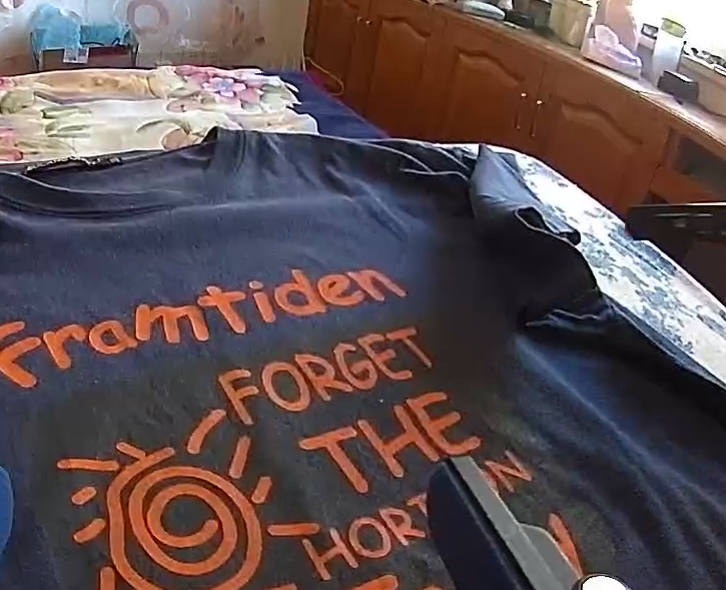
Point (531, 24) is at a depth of 174.8 centimeters.
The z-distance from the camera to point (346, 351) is 25.9 centimeters.
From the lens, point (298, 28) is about 227.3 centimeters away.
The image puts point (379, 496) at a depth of 20.1 centimeters.
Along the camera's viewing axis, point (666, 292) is 38.1 centimeters out.
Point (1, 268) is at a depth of 24.0 centimeters.
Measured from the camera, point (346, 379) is 24.5 centimeters away.
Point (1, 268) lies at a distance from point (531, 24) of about 185.2 centimeters.
